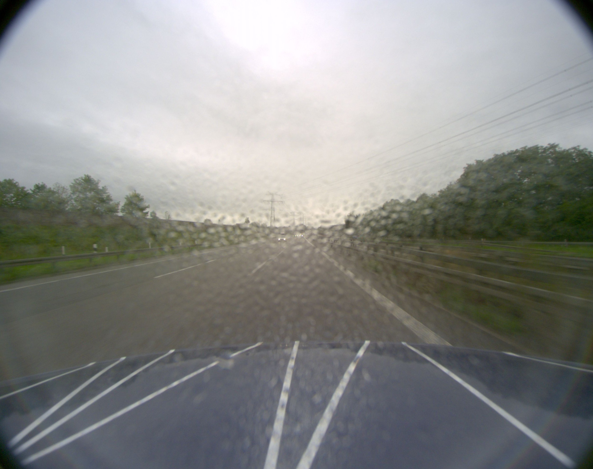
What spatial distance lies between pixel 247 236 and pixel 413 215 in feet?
182

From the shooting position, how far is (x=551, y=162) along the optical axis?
3756 centimetres

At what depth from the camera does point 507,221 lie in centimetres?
3701

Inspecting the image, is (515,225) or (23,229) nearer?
(23,229)

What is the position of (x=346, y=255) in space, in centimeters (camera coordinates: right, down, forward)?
(364, 138, 1541)

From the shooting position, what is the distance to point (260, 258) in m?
15.3

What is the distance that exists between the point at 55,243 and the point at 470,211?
227 feet

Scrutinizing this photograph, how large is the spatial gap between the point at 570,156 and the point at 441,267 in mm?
53909

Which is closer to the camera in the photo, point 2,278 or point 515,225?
point 2,278

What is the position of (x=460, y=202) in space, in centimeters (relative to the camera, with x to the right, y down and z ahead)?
(3549, -740, 4541)

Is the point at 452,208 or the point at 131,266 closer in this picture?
the point at 131,266

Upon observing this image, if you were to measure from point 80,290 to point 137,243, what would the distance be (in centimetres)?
3187

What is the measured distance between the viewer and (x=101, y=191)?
121 feet

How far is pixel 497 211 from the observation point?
127ft

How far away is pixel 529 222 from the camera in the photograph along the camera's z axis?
112ft

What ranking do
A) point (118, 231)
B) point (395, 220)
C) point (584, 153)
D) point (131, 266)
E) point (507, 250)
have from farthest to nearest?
point (395, 220)
point (584, 153)
point (118, 231)
point (507, 250)
point (131, 266)

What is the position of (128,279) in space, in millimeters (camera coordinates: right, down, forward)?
(-7226, 1809, 8912)

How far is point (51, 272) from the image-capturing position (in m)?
10.9

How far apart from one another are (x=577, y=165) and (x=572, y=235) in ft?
42.0

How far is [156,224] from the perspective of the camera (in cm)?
3705

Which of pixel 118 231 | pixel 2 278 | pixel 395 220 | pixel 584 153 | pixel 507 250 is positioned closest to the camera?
pixel 2 278

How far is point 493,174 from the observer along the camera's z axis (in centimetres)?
4405

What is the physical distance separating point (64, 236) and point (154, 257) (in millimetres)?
18768
